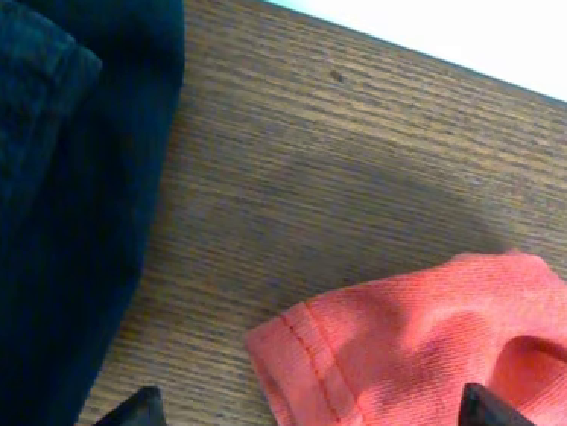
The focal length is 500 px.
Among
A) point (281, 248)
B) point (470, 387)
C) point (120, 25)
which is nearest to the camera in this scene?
point (470, 387)

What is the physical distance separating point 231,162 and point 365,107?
0.041 meters

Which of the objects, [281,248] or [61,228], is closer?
[61,228]

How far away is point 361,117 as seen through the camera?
140mm

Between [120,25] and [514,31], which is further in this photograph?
[514,31]

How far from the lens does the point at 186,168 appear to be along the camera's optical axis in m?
0.132

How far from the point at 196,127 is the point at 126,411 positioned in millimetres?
77

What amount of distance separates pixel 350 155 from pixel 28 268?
0.272 feet

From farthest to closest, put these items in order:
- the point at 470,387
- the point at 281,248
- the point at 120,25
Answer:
the point at 281,248, the point at 120,25, the point at 470,387

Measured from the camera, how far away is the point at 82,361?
101mm

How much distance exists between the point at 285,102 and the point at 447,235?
5.9 cm

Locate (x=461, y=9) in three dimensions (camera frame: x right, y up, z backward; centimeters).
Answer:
(4.7, 5.3, -12.9)

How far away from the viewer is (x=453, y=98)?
14.4 cm

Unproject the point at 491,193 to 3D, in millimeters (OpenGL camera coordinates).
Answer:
(61, 6, -140)

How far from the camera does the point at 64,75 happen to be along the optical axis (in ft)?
0.289

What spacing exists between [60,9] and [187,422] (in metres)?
0.095

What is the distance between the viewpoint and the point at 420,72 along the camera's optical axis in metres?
0.145

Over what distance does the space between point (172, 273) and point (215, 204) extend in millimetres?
21

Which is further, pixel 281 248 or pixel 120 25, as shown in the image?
pixel 281 248

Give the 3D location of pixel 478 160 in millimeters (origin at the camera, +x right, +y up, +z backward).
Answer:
(57, 15, -142)

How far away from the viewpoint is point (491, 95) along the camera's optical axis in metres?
0.146

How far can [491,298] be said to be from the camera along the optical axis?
0.387ft

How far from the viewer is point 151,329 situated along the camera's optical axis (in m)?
0.124
